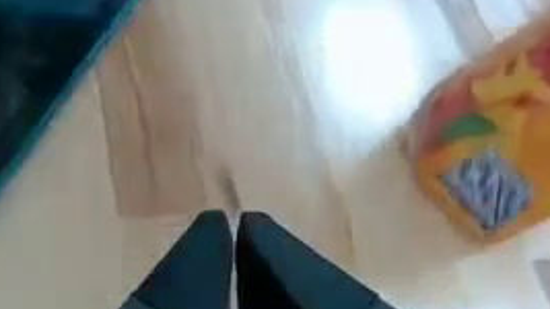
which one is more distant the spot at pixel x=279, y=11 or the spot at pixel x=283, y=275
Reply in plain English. It's the spot at pixel x=279, y=11.
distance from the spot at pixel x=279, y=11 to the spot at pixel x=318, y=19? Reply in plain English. They're about 0.022 m apart.
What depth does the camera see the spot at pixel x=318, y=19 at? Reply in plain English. The camera is 0.320 m from the spot at pixel x=318, y=19.
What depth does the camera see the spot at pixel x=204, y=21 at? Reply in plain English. About 0.280 m from the camera.
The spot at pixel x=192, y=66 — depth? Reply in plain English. It's 0.264 m away.
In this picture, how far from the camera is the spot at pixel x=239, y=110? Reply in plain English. It's roughly 0.265 m from the lens.
